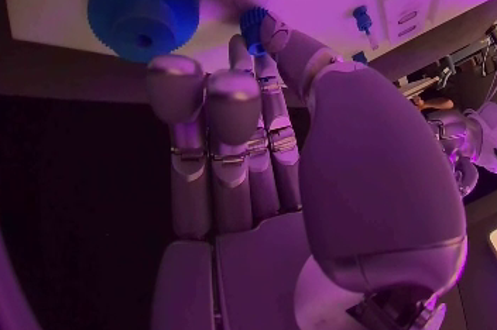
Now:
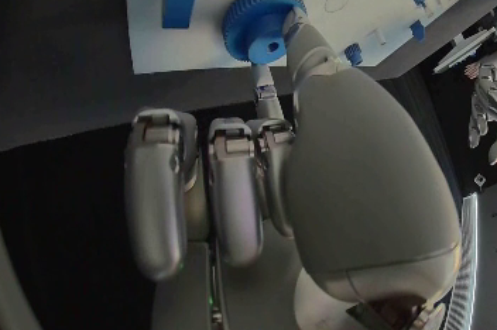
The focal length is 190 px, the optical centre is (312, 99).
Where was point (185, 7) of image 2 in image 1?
moved
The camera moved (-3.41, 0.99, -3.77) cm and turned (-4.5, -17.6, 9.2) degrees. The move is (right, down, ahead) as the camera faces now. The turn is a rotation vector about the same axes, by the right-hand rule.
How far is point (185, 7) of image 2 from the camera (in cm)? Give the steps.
Match in image 1: it moved, so can't triangulate
Depth by eye ≈ 6.4 cm
